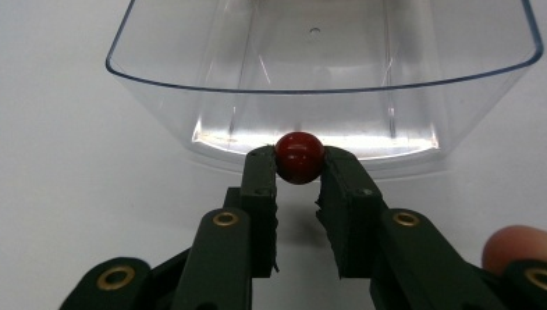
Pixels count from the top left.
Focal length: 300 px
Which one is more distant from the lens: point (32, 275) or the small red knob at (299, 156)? point (32, 275)
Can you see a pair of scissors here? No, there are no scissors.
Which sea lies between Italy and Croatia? The Adriatic Sea lies between Italy and Croatia.
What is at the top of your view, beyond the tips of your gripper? A clear plastic container
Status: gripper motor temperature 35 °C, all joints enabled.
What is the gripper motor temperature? 35 °C
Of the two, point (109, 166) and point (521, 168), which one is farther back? point (109, 166)
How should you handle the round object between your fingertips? Keep a steady, gentle grip on it so that it doesn't slip out and roll away.
